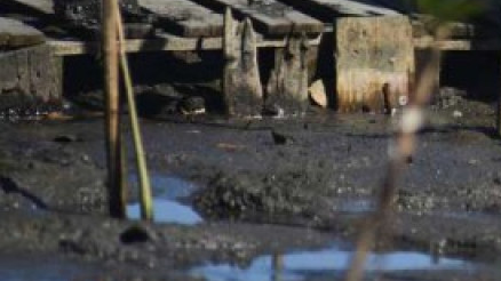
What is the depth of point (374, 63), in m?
9.750
